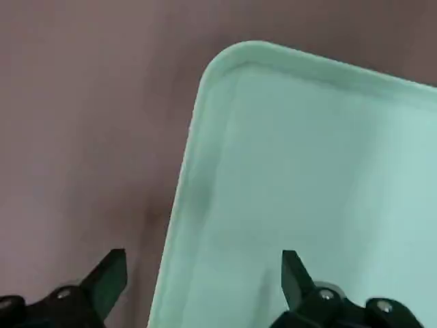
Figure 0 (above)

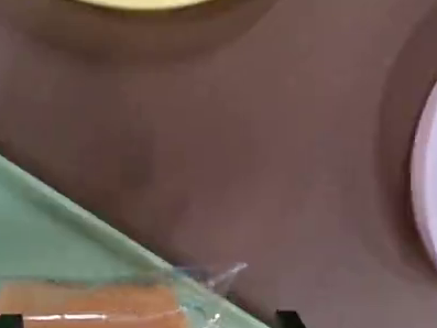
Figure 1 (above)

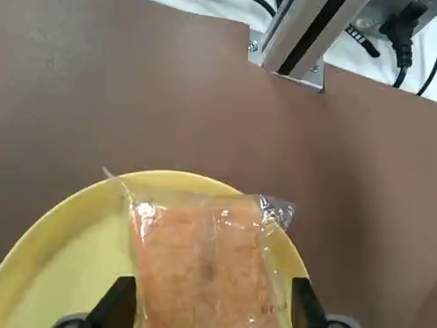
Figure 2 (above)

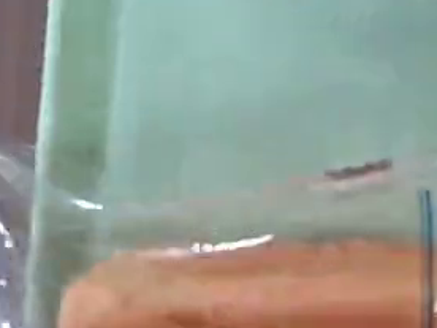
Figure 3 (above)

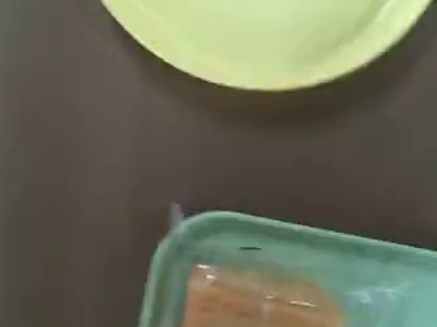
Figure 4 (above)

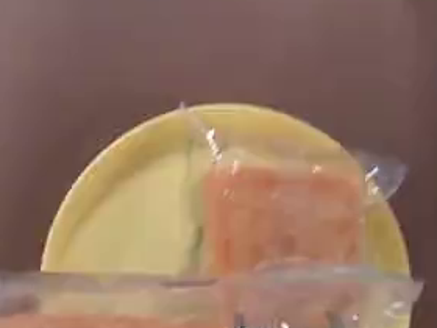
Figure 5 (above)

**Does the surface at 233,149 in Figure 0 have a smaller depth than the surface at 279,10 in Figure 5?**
Yes.

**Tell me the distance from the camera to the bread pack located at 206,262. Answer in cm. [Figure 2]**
Approx. 17.1 cm.

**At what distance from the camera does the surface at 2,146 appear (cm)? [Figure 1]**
Approx. 17.0 cm.

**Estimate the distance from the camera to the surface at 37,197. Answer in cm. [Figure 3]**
Approx. 14.2 cm.

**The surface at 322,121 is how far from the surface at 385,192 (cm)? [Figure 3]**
Approx. 2.0 cm.

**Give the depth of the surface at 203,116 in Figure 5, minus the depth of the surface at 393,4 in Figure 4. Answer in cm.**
6.1 cm.

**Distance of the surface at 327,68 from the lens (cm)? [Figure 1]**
Approx. 21.9 cm.

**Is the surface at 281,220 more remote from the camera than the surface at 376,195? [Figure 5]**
No.

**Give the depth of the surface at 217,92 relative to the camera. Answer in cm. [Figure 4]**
Approx. 25.8 cm.

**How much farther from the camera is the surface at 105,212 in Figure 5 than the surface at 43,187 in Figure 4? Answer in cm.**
4.4 cm.

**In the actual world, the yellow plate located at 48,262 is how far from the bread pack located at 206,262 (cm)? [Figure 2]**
Approx. 9.0 cm.

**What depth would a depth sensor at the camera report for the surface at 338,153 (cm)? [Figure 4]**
Approx. 26.2 cm.

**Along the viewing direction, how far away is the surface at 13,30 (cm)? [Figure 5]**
Approx. 31.4 cm.

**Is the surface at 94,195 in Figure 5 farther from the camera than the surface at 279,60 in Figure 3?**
Yes.

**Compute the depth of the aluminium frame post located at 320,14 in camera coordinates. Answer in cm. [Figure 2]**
Approx. 23.3 cm.

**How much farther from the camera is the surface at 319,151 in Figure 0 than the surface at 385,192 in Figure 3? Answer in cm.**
5.4 cm.

